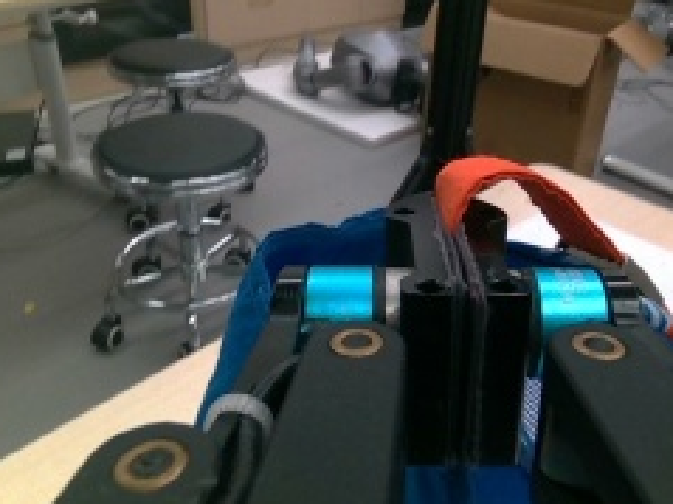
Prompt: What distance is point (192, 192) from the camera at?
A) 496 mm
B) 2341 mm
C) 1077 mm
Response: C

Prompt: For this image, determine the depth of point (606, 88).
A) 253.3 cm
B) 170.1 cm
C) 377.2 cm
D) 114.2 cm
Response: B

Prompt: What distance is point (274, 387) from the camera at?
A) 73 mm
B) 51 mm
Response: A

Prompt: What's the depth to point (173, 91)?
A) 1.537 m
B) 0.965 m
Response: A

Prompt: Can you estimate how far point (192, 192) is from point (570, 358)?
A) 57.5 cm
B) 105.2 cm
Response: B

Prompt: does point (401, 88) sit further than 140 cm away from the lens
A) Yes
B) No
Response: A

